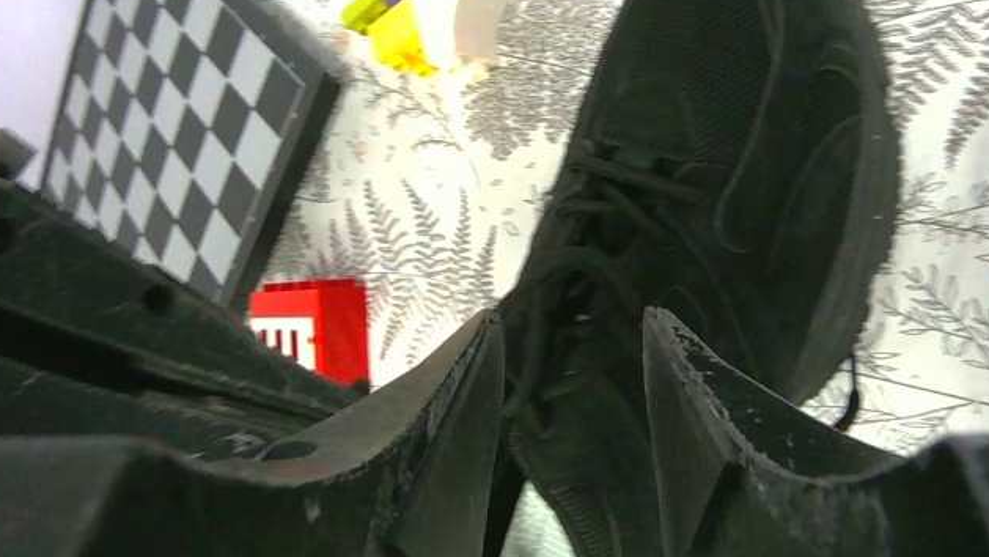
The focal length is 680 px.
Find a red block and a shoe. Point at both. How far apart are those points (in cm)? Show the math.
Red block: pixel (307, 313), depth ~ 35.3 cm
Shoe: pixel (719, 216), depth ~ 18.8 cm
Difference in the image plane ~ 18.5 cm
Depth difference = 35.3 - 18.8 = 16.5 cm
Straight-line distance = sqrt(difference in the image plane**2 + depth difference**2) = sqrt(18.5**2 + 16.5**2) = 24.8 cm
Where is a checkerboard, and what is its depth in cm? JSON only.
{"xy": [195, 101], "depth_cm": 44.1}
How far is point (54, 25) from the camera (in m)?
0.625
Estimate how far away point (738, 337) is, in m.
0.191
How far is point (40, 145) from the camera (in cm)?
63.1
